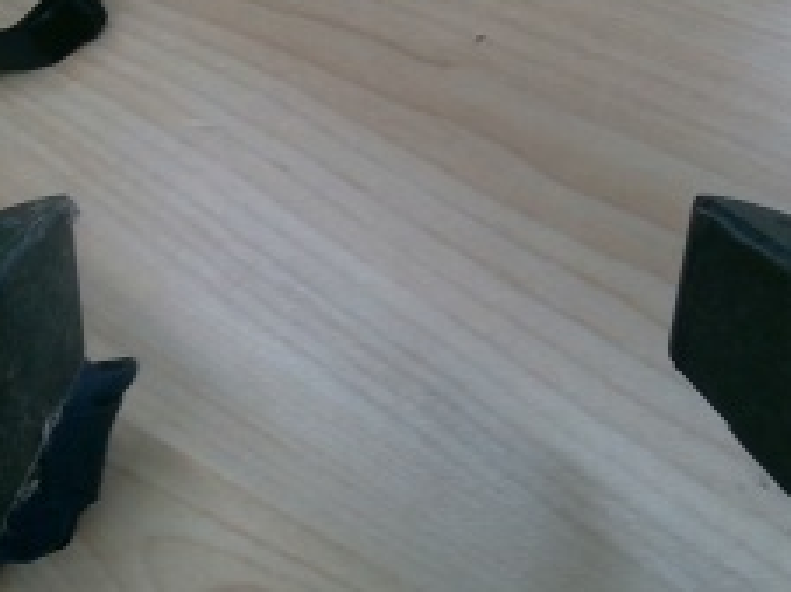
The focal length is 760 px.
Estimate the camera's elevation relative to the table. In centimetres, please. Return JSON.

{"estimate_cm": 14.8}

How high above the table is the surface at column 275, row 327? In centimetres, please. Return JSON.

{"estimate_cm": 0.0}

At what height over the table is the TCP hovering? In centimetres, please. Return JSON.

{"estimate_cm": 4.9}

